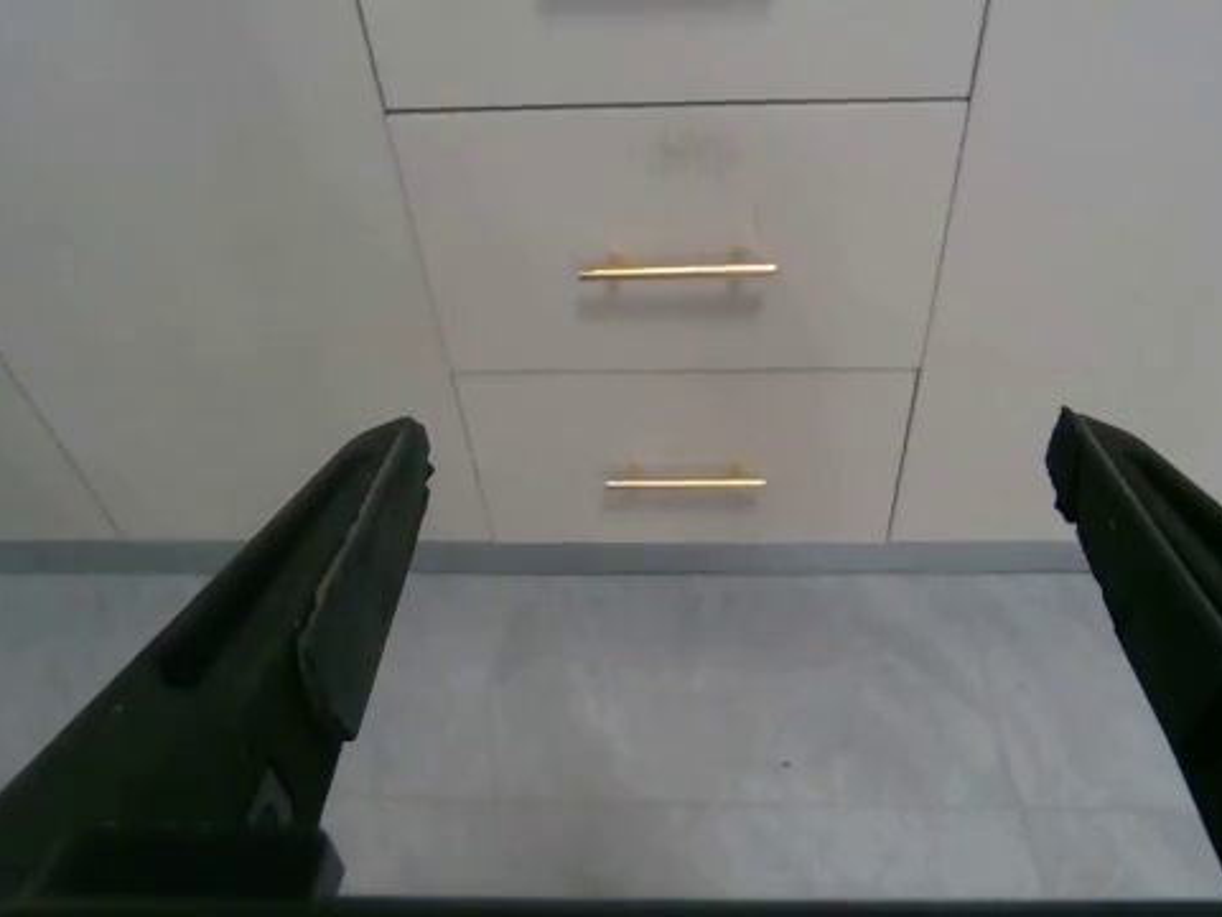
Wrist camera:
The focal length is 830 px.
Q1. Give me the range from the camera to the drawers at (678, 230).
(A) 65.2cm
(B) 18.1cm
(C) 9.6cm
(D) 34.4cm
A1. A

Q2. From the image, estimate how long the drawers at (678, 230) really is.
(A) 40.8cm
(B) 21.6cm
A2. A

